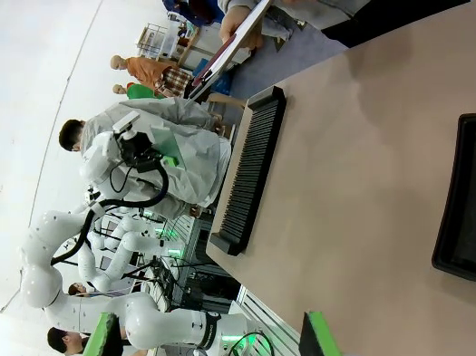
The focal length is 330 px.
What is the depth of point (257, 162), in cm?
88.5
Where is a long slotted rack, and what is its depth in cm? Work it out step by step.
Position in the image: (248, 172)
Endpoints: (225, 252), (273, 87)
Size in pixels = sqrt((273 - 225)**2 + (252 - 87)**2) = 172 px
True size ~ 47.7 cm
Depth = focal length * true size / size in pixels = 330 * 47.7 / 172 = 91.5 cm
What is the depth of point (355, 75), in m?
0.562
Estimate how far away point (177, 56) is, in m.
4.564
